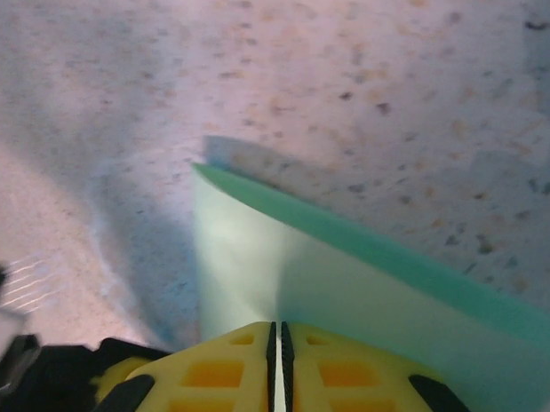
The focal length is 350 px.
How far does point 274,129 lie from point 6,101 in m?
0.217

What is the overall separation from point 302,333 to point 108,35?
0.118 metres

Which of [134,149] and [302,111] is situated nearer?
[302,111]

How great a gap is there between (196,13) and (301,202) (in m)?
0.057

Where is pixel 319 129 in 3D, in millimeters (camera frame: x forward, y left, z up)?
(79, -10, 17)

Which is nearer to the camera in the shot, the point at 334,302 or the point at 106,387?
the point at 334,302

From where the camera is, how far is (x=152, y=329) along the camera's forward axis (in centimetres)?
18.1

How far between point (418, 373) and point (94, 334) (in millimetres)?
261

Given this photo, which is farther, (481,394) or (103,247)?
(103,247)

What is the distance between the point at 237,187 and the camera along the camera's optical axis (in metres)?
0.101

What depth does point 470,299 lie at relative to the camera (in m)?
0.065

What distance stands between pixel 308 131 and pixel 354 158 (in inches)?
0.51

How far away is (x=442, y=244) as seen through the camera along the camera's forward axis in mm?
69

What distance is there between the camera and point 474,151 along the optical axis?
61 mm

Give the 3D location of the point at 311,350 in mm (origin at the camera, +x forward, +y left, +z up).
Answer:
(71, -8, -30)

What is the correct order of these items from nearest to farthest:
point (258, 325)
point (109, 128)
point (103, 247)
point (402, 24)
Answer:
point (402, 24), point (258, 325), point (109, 128), point (103, 247)

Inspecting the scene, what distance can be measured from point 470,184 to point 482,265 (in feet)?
0.053

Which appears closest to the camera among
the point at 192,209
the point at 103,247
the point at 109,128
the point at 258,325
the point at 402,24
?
the point at 402,24

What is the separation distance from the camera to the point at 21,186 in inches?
10.12

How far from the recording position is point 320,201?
0.085 metres

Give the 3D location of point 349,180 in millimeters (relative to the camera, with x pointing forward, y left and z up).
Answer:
(78, -17, 6)

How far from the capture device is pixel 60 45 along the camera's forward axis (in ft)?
0.480

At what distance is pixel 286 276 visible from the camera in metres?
0.084
